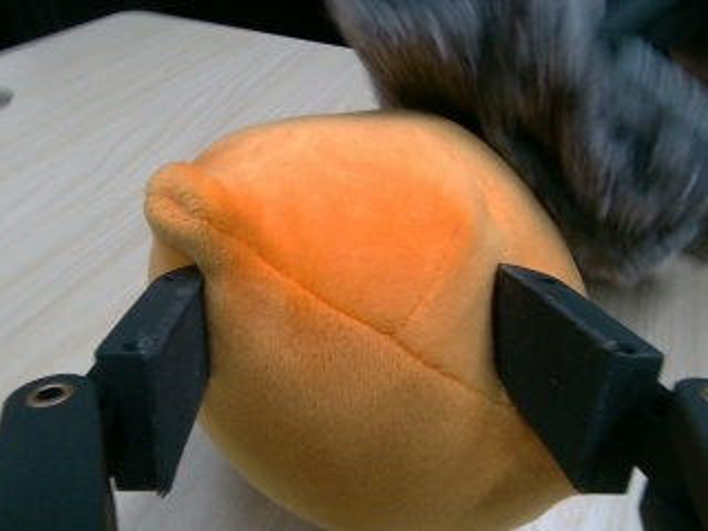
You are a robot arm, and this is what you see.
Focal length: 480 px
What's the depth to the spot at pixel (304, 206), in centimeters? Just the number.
8.8
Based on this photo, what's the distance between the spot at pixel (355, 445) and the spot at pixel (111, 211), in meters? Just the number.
0.229
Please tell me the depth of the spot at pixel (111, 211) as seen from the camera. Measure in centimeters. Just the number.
25.9
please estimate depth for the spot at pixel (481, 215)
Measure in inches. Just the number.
3.6
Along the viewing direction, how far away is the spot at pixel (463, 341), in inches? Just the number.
3.5
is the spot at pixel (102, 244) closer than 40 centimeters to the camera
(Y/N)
Y
